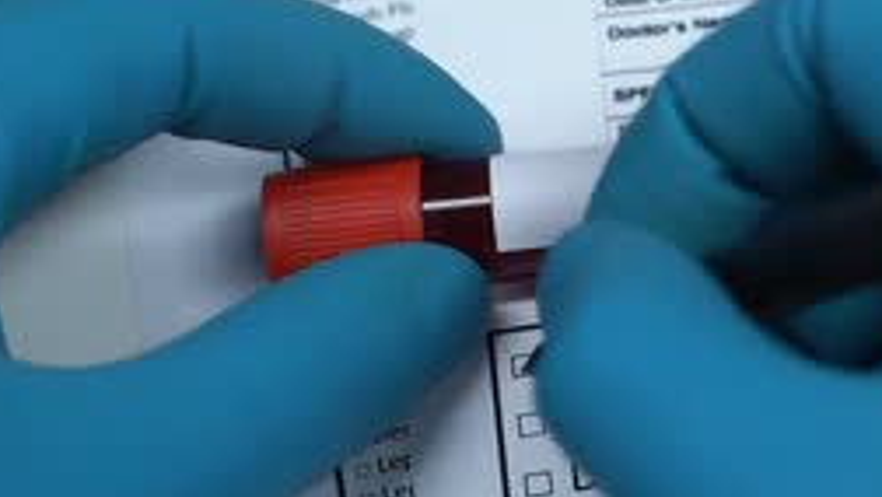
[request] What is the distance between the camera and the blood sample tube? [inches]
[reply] 17.1 inches
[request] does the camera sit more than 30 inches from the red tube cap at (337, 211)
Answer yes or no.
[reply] No
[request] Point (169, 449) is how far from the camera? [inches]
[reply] 15.7 inches
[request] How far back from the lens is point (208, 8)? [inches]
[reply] 16.9 inches
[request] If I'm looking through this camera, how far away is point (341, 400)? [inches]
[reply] 16.2 inches
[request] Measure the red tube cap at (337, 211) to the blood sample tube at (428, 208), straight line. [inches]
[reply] 0.5 inches
